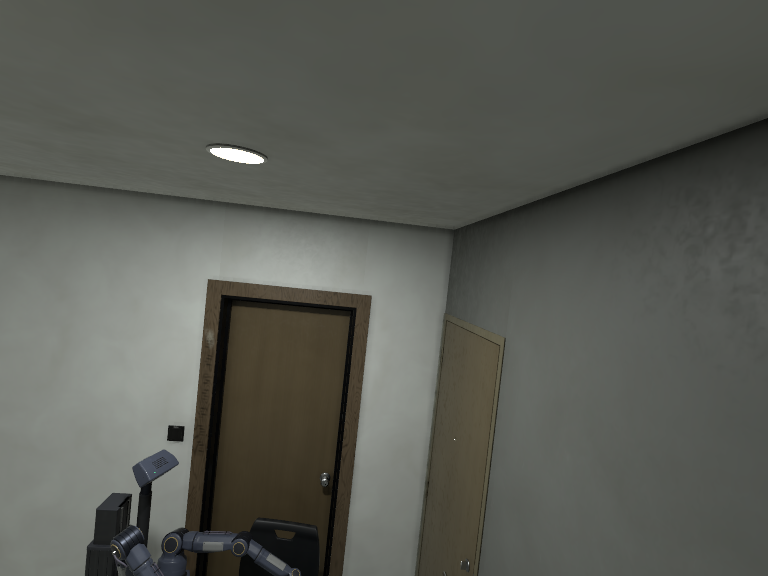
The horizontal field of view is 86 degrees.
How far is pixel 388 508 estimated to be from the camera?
2468 mm

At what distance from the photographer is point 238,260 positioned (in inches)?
91.09

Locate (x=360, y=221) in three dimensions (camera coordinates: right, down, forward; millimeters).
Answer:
(-137, -387, 2375)

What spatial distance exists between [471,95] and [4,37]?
752 mm

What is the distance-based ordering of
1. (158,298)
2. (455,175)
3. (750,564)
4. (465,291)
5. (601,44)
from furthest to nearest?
(158,298) > (465,291) > (455,175) > (750,564) > (601,44)

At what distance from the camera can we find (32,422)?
223.8cm

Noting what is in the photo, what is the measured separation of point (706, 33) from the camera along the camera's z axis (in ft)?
1.520

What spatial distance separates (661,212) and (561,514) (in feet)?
2.621

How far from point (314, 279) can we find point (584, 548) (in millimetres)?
1774

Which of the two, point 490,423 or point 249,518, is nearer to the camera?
point 490,423

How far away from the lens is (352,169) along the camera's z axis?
125.4 cm

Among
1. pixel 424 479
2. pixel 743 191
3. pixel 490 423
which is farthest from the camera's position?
pixel 424 479

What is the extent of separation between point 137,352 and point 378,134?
80.79 inches

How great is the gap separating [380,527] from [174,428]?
4.404 feet

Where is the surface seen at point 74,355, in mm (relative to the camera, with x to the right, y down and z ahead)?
(-1701, 371, 2245)

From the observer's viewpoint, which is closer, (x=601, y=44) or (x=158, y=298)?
(x=601, y=44)

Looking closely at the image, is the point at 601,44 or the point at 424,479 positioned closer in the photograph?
the point at 601,44

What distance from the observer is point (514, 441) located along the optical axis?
1391 mm

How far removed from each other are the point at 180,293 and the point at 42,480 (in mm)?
1274

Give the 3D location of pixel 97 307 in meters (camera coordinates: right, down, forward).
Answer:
(-1.575, 0.107, 2.247)

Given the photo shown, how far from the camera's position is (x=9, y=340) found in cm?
220.8

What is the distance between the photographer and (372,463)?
2.446m

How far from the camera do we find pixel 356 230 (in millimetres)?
2375
